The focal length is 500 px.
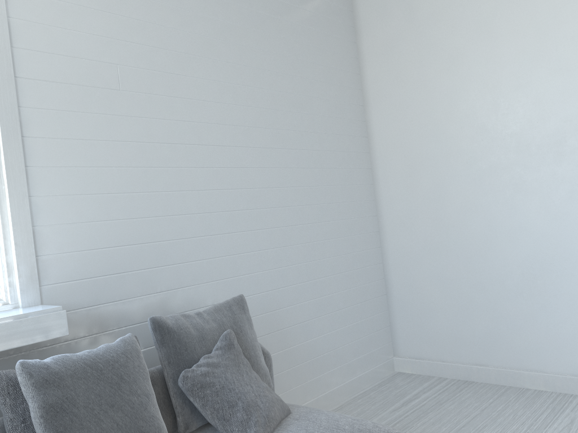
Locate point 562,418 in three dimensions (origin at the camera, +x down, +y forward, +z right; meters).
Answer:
(1.26, 3.27, 1.79)

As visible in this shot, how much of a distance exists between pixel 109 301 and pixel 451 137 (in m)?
2.94

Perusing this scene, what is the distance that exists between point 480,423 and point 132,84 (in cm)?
310

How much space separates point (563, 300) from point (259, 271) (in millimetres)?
2224

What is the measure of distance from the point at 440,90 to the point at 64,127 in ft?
9.67

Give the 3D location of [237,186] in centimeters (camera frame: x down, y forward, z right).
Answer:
(-27, 345, -36)

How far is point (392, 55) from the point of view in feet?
14.5

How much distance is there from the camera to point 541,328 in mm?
3772

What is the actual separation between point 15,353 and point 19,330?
0.33 metres

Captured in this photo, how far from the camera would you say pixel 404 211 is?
4.48 meters

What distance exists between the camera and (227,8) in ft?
11.6

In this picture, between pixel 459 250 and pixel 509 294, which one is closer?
pixel 509 294

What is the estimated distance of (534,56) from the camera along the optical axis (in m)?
3.65

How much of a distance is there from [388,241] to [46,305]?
121 inches

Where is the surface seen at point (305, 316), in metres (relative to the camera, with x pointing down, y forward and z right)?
(0.70, 3.84, 0.12)

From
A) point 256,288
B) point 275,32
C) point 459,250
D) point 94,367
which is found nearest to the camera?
point 94,367

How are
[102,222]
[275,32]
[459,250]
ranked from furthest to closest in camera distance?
[459,250] → [275,32] → [102,222]

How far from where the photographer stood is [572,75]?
3.50 m

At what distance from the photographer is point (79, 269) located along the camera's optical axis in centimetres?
260

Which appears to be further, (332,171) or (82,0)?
(332,171)

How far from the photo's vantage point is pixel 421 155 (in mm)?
4322

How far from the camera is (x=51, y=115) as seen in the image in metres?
2.57

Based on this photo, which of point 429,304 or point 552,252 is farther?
point 429,304
